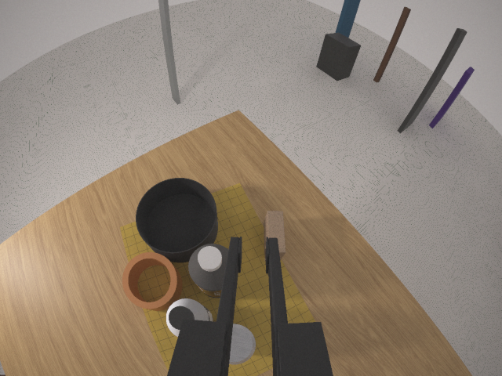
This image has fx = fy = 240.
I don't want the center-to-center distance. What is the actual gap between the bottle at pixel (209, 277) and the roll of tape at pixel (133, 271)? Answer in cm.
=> 2.9 cm
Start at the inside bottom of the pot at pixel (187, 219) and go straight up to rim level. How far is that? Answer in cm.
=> 5.7 cm
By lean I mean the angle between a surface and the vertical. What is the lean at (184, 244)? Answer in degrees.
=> 90°
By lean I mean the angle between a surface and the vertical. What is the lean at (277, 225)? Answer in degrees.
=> 90°
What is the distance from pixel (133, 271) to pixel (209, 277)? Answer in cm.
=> 17.1 cm
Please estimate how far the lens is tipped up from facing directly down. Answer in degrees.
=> 32°
